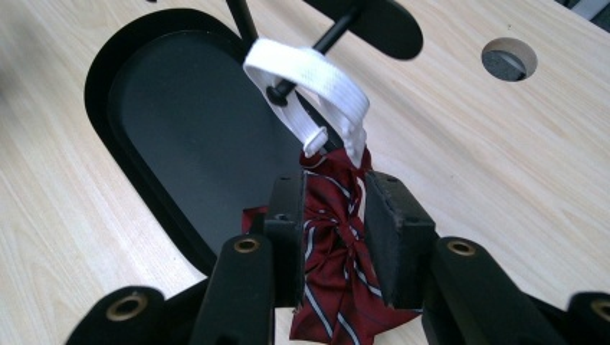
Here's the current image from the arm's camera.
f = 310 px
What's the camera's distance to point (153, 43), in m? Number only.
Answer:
0.334
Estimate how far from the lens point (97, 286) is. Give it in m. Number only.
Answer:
0.265
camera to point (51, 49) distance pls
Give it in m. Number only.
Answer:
0.353
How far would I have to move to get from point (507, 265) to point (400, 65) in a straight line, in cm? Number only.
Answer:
19.7
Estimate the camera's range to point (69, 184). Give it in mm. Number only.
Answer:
298
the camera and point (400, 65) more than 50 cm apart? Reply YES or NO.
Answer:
NO.
